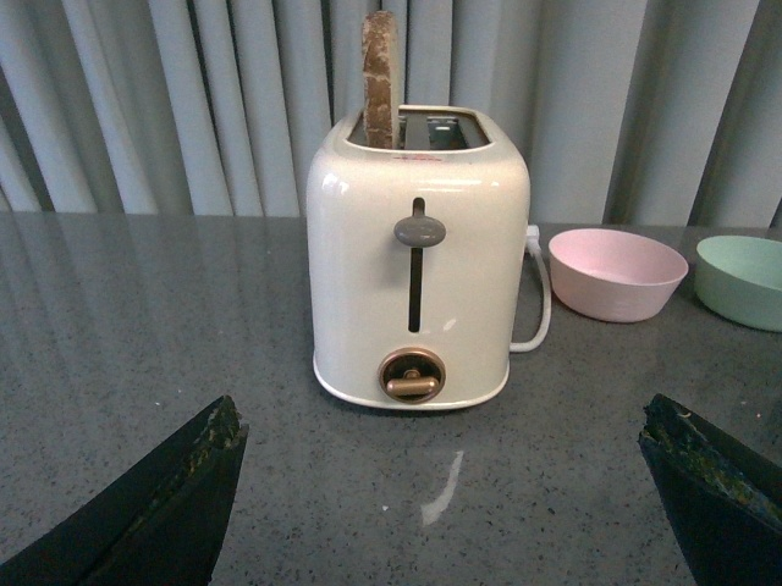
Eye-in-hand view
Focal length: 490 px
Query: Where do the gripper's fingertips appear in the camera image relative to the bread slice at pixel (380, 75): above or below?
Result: below
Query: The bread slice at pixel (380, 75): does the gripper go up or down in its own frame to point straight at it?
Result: up
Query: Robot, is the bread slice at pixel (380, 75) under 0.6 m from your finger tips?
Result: yes
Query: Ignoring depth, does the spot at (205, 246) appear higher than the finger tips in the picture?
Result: yes
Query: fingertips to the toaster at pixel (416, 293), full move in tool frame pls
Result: 0.005 m to the right / 0.057 m down / 0.149 m forward
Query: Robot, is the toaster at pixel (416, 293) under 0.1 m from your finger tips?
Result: no
